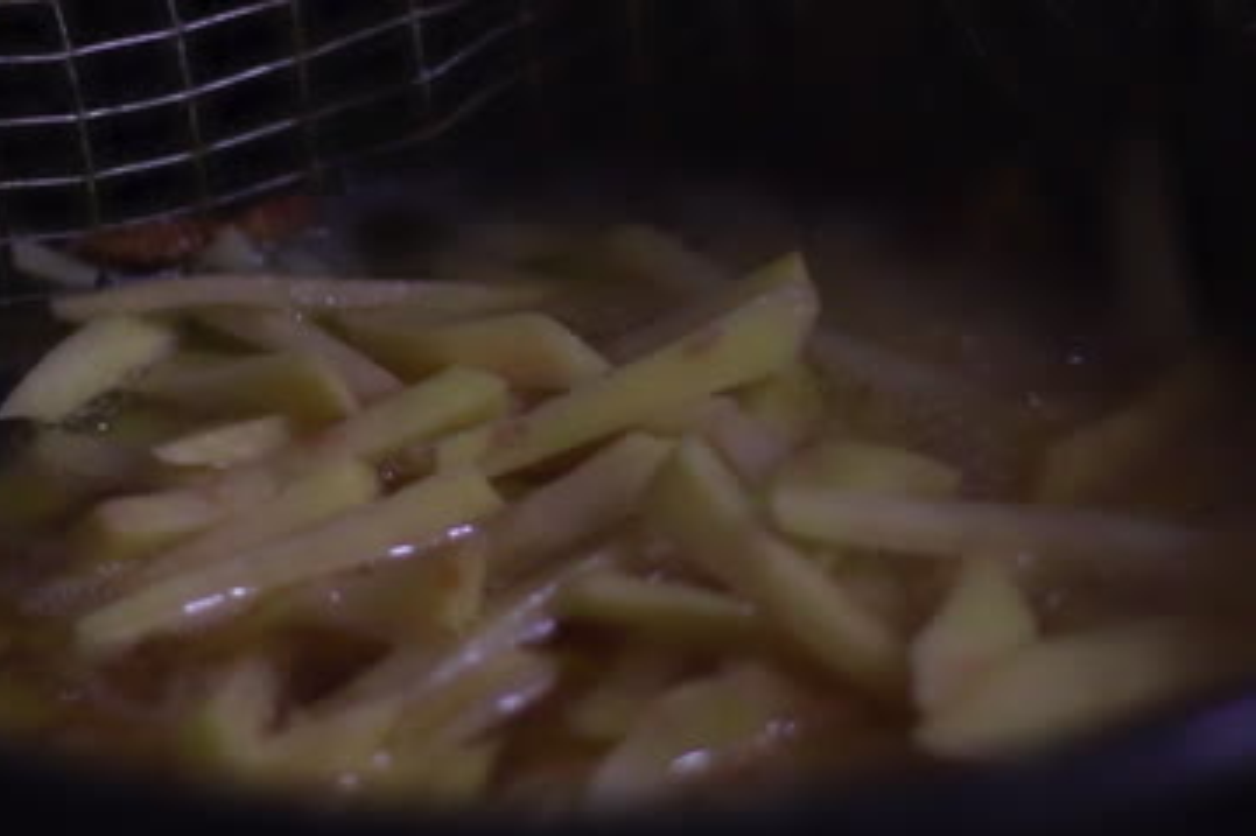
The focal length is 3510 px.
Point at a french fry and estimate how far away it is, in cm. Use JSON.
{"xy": [288, 295], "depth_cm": 58.8}
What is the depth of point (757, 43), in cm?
64.5
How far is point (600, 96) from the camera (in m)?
0.650
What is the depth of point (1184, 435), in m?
0.571
